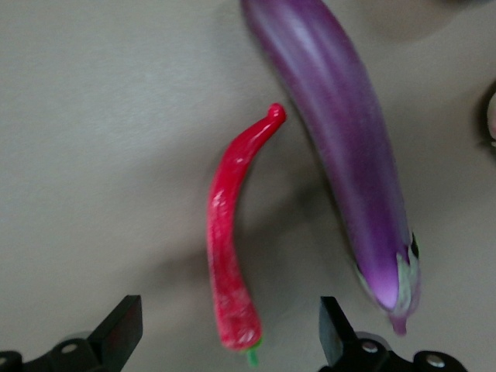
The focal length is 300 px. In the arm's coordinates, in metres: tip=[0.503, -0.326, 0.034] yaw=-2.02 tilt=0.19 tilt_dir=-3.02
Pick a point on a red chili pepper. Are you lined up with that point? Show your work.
Red chili pepper: at (238, 322)
Going straight down, the gripper lands at: (230, 281)
Offset right in the image ≈ 0.004 m
Offset up in the image ≈ -0.027 m
Image right, in the arm's axes = (cos(yaw), sin(yaw)) = (cos(-2.02), sin(-2.02)) = (-0.434, -0.901)
Image up, in the arm's axes = (-sin(yaw), cos(yaw)) = (0.901, -0.434)
Move = offset right × image right + offset up × image up = 0.004 × (-0.434, -0.901) + (-0.027) × (0.901, -0.434) = (-0.026, 0.008) m
New position = tip + move = (0.503, -0.326) + (-0.026, 0.008) = (0.477, -0.318) m
Distance to move = √((-0.026)² + 0.008²) = 0.027 m
Lined up (within 0.02 m)? 0.027 ≥ 0.02, so no
